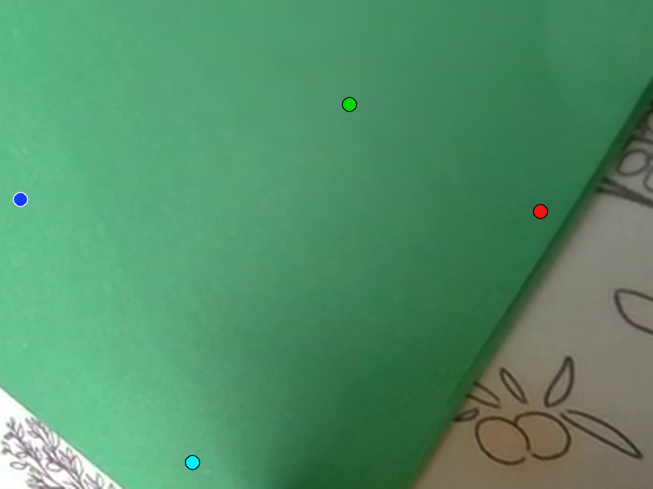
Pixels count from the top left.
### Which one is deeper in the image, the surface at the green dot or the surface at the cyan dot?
surface at the cyan dot

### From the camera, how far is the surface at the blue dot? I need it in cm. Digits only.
9.2

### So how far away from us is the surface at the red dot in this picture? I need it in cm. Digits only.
6.2

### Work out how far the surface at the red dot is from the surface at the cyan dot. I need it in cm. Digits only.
5.4

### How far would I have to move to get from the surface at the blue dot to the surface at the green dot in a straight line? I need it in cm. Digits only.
4.8

